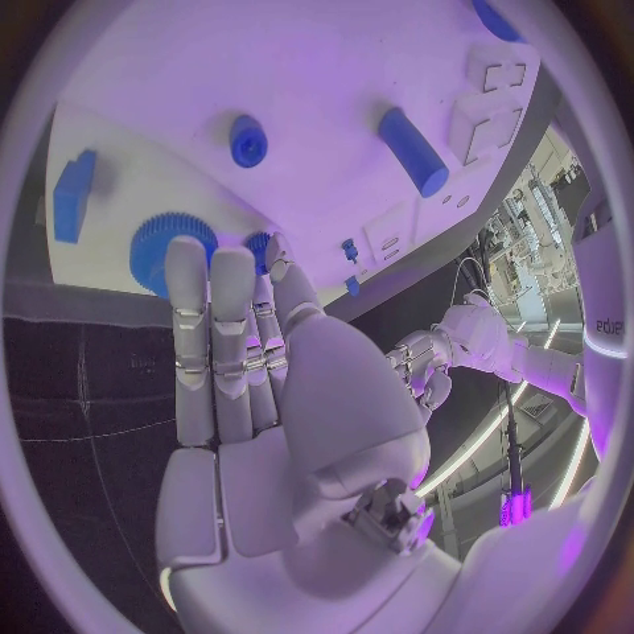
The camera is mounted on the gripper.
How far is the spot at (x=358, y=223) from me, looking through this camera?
approx. 0.163 m

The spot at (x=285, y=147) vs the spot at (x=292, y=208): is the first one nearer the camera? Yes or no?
yes

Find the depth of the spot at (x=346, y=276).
approx. 0.284 m

